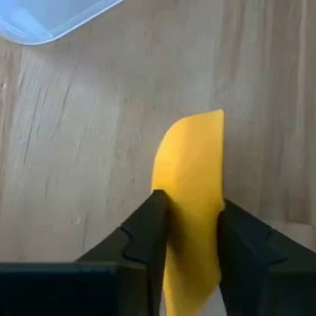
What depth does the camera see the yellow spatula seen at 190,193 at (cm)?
Looks like 9.1 centimeters.

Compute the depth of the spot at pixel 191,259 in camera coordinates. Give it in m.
0.090 meters, roughly.

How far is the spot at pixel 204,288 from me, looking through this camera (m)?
Maybe 0.090 meters.

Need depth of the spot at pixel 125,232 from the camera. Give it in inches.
Somewhere near 2.9 inches.

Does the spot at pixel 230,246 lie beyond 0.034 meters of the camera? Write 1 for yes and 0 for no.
1

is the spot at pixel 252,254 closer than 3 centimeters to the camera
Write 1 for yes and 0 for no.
0

